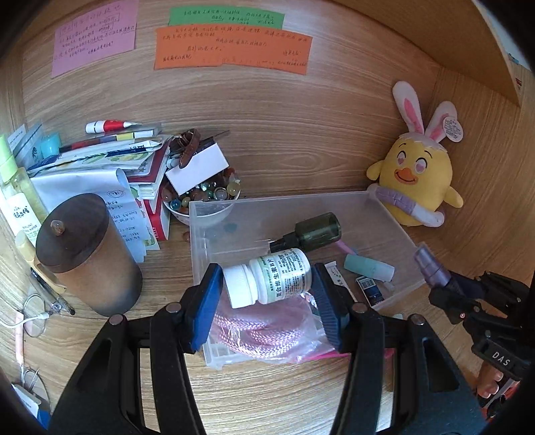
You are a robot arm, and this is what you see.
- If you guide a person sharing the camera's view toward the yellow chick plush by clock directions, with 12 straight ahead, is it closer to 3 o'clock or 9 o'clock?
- 3 o'clock.
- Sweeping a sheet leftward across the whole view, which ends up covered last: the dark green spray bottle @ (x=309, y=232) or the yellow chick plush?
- The dark green spray bottle.
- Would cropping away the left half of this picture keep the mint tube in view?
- Yes.
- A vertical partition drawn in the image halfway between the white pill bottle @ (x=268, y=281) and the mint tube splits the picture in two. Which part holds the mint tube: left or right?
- Right.
